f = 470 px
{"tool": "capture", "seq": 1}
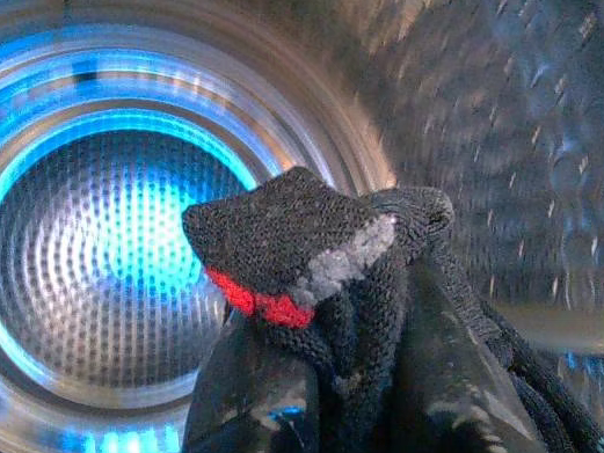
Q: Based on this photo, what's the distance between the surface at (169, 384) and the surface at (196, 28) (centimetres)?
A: ~40.9 cm
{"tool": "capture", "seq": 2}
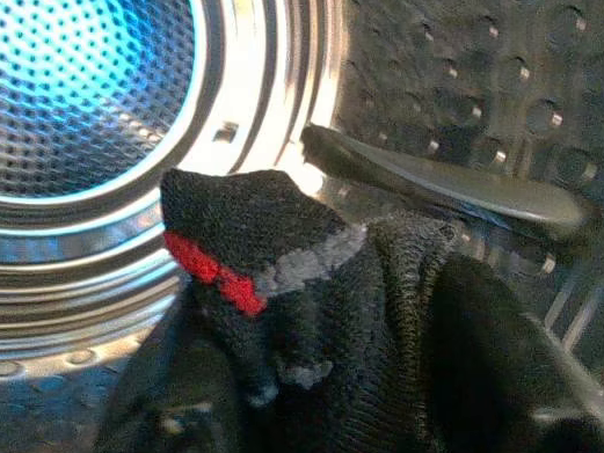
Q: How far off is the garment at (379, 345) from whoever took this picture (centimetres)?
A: ~7.1 cm
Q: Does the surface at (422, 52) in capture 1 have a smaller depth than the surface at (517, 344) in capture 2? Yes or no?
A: No
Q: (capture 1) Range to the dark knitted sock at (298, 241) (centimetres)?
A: ~6.3 cm
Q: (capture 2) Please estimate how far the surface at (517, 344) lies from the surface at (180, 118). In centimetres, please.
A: ~49.4 cm
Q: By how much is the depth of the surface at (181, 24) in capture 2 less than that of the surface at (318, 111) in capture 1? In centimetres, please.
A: 9.2 cm
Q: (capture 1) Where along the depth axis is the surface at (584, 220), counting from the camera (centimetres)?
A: ~39.4 cm
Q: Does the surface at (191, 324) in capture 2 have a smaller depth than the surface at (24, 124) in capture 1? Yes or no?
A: Yes
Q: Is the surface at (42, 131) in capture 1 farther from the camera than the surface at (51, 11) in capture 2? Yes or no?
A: Yes
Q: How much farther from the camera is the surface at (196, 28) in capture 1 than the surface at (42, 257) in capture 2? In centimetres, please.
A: 8.5 cm
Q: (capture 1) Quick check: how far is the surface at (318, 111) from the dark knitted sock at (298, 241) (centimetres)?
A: ~53.5 cm
